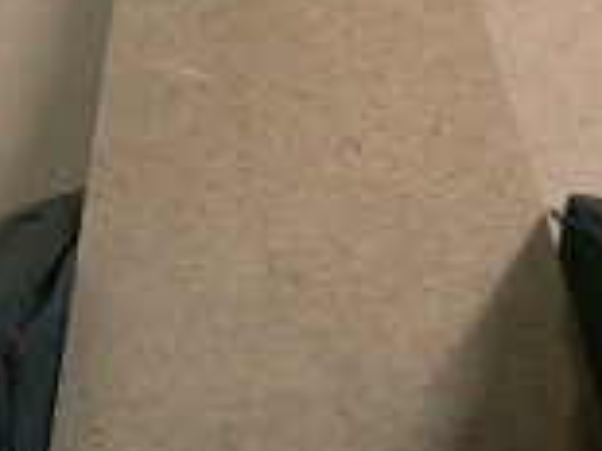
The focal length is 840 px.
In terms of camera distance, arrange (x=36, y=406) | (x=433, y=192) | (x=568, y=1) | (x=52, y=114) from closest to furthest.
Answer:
(x=36, y=406) < (x=433, y=192) < (x=52, y=114) < (x=568, y=1)

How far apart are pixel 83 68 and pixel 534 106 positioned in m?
0.076

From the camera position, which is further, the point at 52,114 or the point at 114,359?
the point at 52,114

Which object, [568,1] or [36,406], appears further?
[568,1]

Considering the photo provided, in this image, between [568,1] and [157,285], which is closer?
[157,285]

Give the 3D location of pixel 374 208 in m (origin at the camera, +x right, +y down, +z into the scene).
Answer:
(0.008, -0.002, 0.094)

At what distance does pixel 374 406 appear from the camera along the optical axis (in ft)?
0.274

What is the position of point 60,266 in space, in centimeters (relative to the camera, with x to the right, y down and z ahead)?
(-2.4, 0.4, 8.3)

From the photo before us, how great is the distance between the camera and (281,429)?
81mm

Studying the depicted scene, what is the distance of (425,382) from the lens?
0.085 meters

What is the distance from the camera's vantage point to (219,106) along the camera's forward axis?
9.9 cm

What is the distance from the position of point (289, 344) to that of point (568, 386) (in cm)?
2.9

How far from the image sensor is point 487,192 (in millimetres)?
98

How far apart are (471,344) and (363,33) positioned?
0.043 m

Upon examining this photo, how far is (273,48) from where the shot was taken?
10.4cm

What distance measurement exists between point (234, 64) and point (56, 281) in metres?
0.036

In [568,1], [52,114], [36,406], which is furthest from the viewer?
[568,1]

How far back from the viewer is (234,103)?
3.91 inches

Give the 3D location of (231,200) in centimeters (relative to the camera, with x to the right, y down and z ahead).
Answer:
(-0.8, -0.3, 9.2)

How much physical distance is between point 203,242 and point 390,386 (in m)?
0.024

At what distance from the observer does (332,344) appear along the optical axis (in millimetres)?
86

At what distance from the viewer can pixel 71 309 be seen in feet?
0.276
